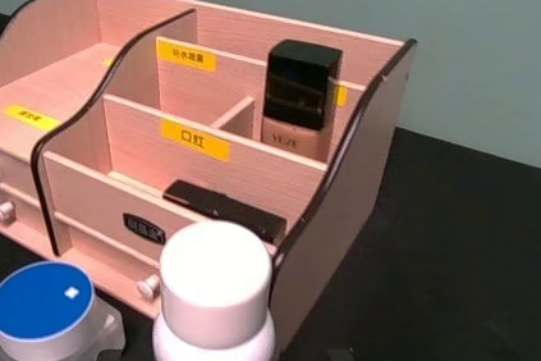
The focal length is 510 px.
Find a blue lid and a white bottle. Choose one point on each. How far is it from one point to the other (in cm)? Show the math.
Blue lid: at (44, 298), depth: about 25.9 cm
White bottle: at (214, 334), depth: about 15.4 cm
Difference across the image: about 8.5 cm
Depth difference = 25.9 - 15.4 = 10.5 cm
Distance = sqrt(difference across the image^2 + depth difference^2) = sqrt(8.5^2 + 10.5^2) = 13.5 cm
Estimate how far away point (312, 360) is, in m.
0.295
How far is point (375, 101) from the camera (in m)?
0.270
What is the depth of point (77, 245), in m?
0.351
